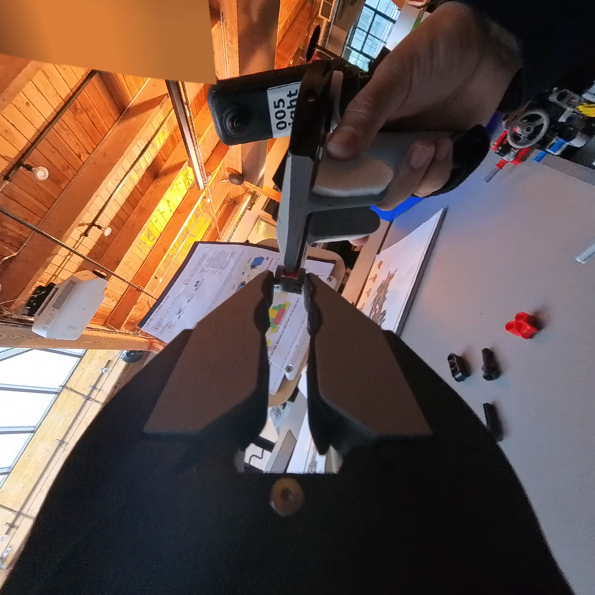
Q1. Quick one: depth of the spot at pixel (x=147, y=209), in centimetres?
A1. about 446.5 centimetres

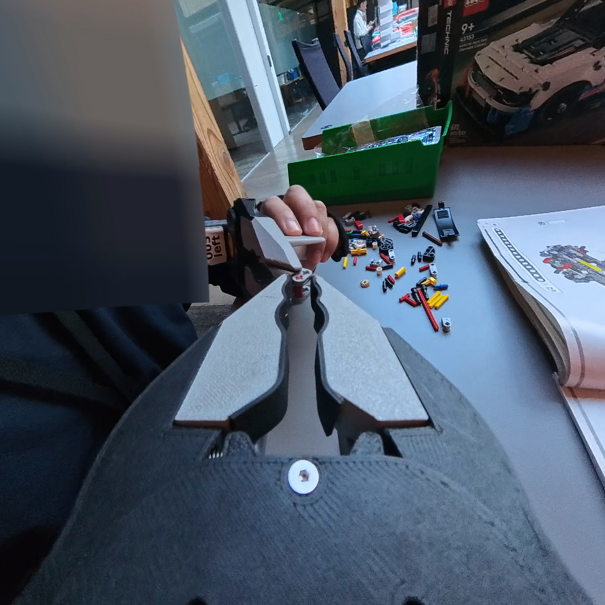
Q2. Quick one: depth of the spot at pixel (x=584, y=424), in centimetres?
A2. about 18.1 centimetres

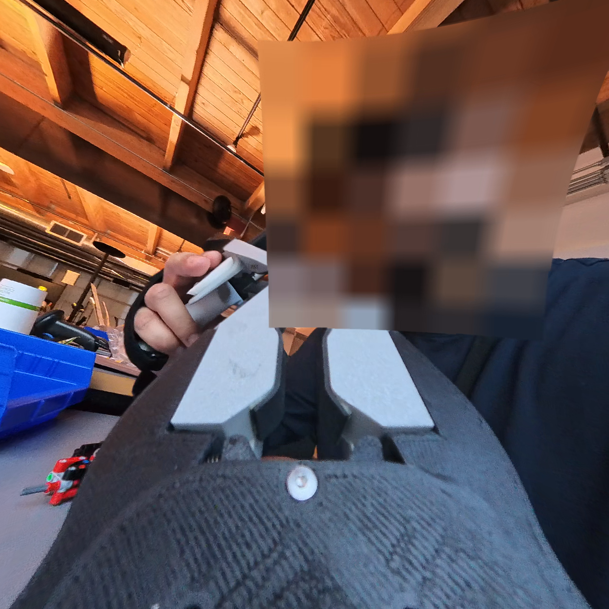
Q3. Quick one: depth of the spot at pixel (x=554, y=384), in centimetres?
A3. about 20.9 centimetres

